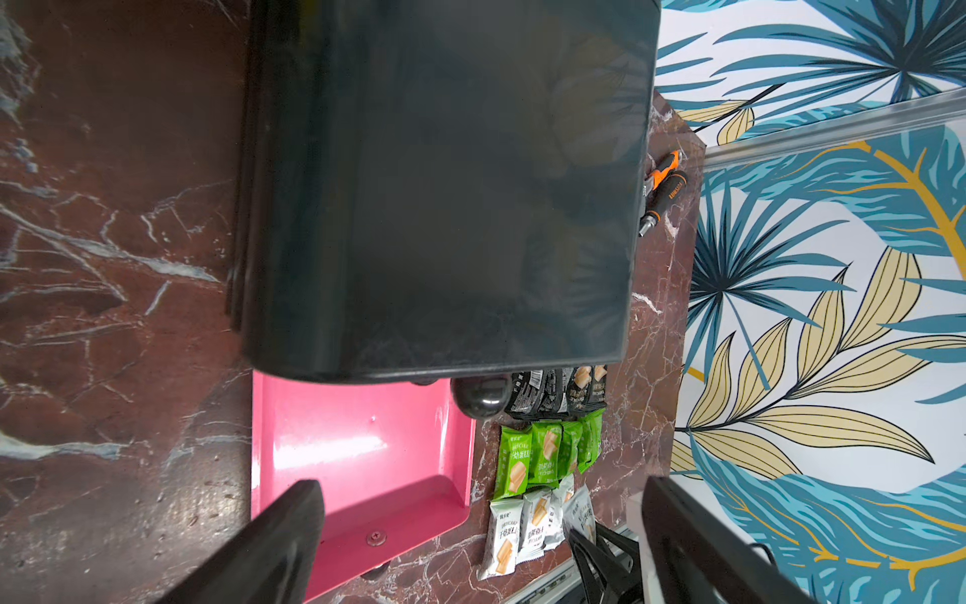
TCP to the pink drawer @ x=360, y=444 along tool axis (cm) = 14.1
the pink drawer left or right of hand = left
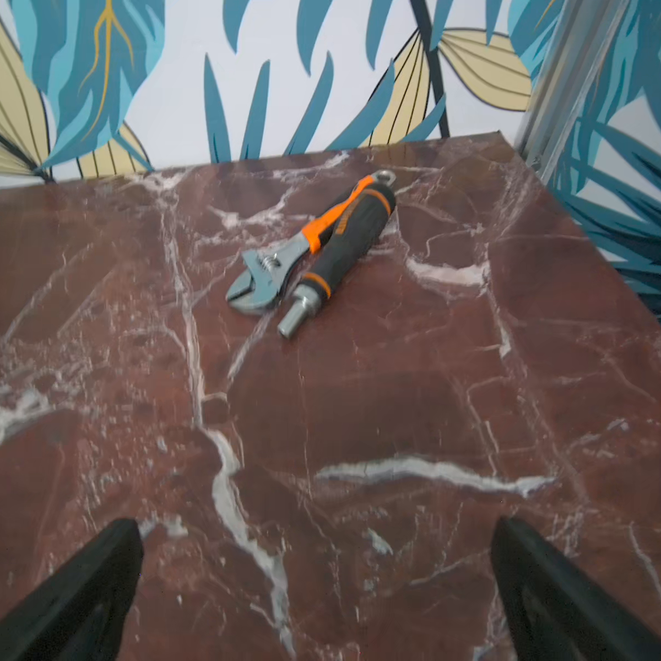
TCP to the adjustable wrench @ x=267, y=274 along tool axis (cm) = 21.0
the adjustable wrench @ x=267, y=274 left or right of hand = left
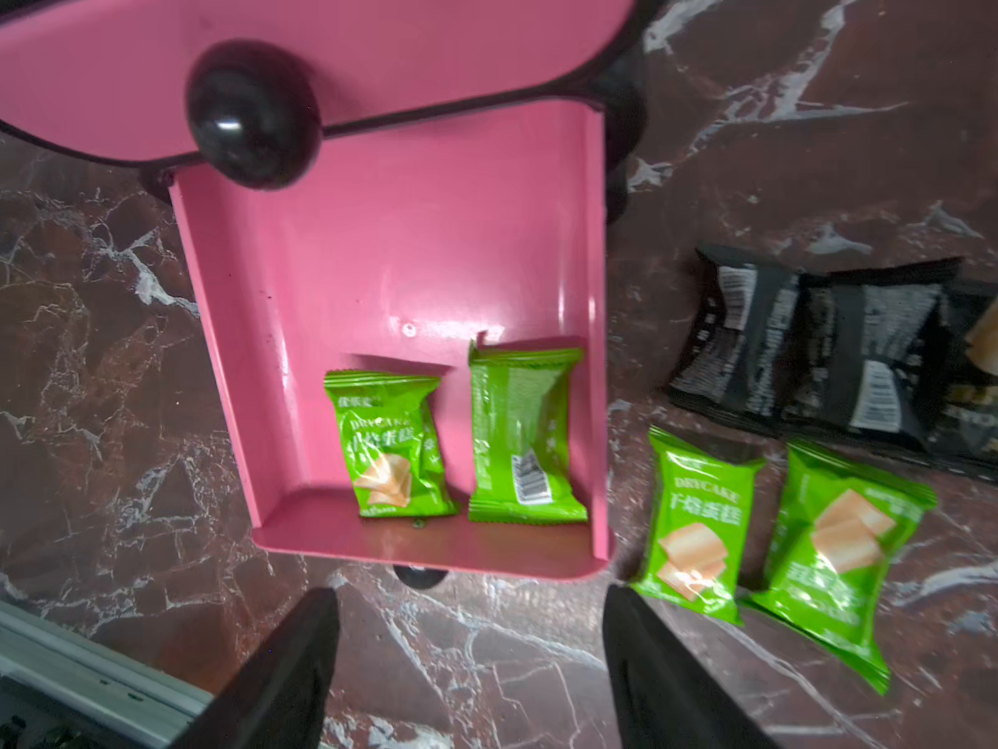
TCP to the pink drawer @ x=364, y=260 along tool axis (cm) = 13.4
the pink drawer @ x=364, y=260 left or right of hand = left
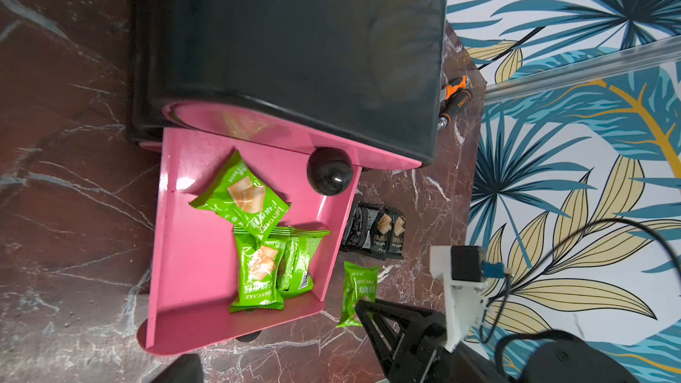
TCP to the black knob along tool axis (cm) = 9.6
